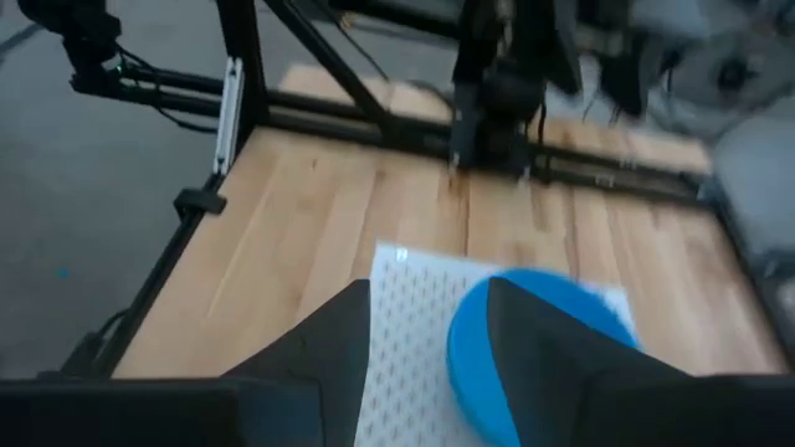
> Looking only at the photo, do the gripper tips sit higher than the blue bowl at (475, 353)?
yes
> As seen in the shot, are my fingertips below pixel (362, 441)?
no
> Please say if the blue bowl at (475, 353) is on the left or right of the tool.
right
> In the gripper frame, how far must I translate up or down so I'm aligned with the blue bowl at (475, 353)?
3.8 inches down
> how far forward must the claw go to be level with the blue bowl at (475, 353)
~3.9 inches
